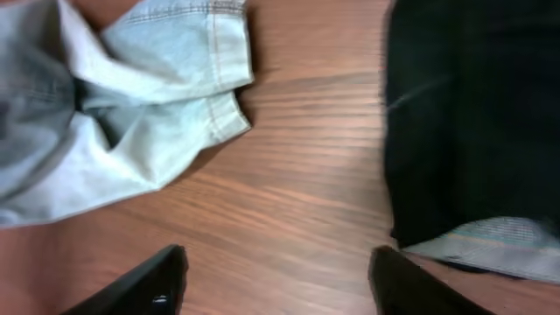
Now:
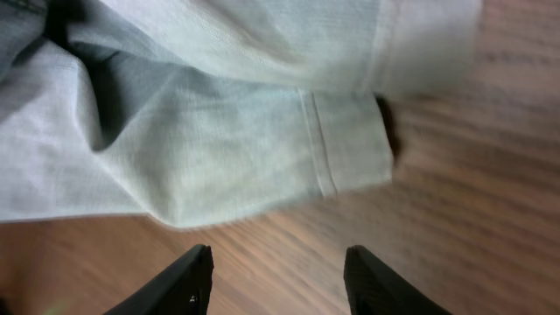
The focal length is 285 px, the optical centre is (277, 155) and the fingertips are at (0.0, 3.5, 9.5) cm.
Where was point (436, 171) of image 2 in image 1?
[271, 124]
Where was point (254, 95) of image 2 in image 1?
[186, 108]
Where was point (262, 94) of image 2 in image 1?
[189, 106]
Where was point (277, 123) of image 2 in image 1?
[196, 117]
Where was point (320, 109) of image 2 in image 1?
[211, 103]
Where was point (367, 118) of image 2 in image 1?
[228, 100]
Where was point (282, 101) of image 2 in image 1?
[198, 106]
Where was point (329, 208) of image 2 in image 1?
[225, 161]
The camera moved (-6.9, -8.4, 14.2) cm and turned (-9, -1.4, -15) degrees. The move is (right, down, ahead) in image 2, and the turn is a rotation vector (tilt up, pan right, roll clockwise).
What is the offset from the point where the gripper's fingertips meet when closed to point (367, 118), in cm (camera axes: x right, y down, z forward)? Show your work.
In image 1: (228, 100)
Lens distortion: small
Without the rotation = (228, 100) rotated by (9, 1.4, 15) degrees = (256, 42)
Disparity in x = 256 - 367 = -111 px
Pixels from centre = 256 - 277 = -21 px
Depth = (focal length * move right - pixels from centre * move ahead) / disparity = (285 * (-6.9) - (-21) * 14.2) / (-111) = (-1966.5 - (-298.2)) / (-111) = -1668.3 / (-111) = 15.0 cm
Right of the camera = (x - centre x) * depth / focal length = (367 - 277) * 15.0 / 285 = 4.7 cm
Down from the camera = (y - centre y) * depth / focal length = (118 - 155) * 15.0 / 285 = -1.9 cm
From the fingertips = (right, down, depth) - fingertips = (4.7, -1.9, 15.0) - (0.0, 3.5, 9.5) = (4.7, -5.4, 5.5) cm
Would closing now pinch that exact spot? no
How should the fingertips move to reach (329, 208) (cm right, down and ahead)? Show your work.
In image 1: (225, 161)
Lens distortion: small
Without the rotation = (225, 161) rotated by (9, 1.4, 15) degrees = (238, 104)
Disparity in y = 104 - 208 = -104 px
Pixels from centre = 104 - 155 = -51 px
Depth = (focal length * move down - pixels from centre * move ahead) / disparity = (285 * (-8.4) - (-51) * 14.2) / (-104) = (-2394 - (-724.2)) / (-104) = -1669.8 / (-104) = 16.1 cm
Right of the camera = (x - centre x) * depth / focal length = (329 - 277) * 16.1 / 285 = 2.9 cm
Down from the camera = (y - centre y) * depth / focal length = (208 - 155) * 16.1 / 285 = 3.0 cm
From the fingertips = (right, down, depth) - fingertips = (2.9, 3.0, 16.1) - (0.0, 3.5, 9.5) = (2.9, -0.5, 6.6) cm
Would closing now pinch that exact spot? no
